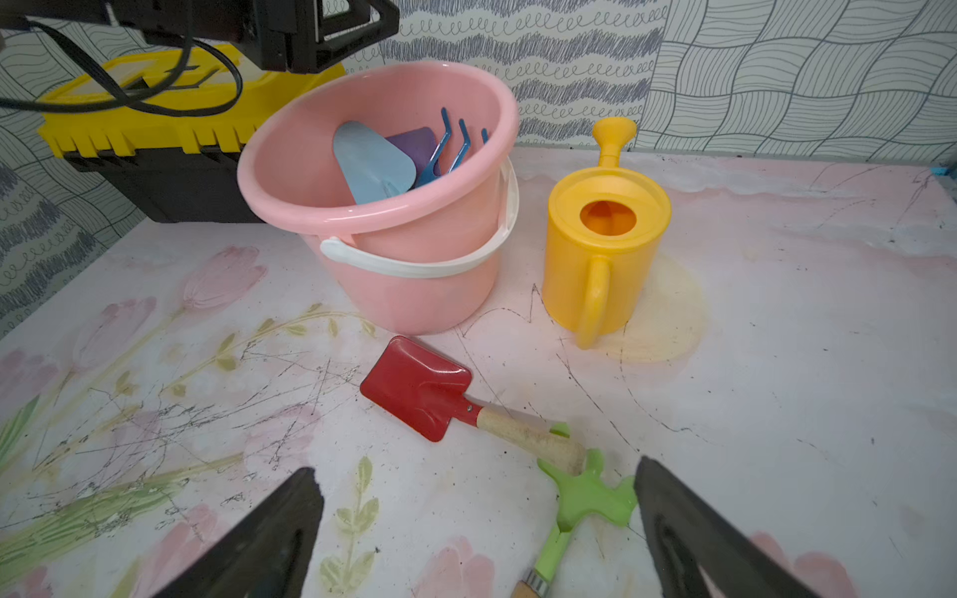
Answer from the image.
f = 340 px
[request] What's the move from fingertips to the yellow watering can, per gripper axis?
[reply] 110 millimetres to the right; 22 millimetres up; 215 millimetres forward
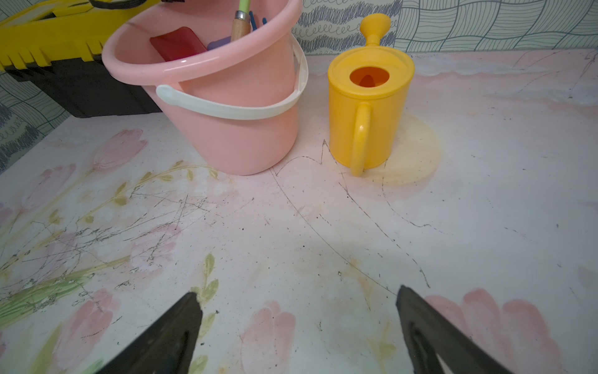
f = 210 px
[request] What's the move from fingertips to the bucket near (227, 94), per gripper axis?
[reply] 67 millimetres to the left; 69 millimetres up; 152 millimetres forward
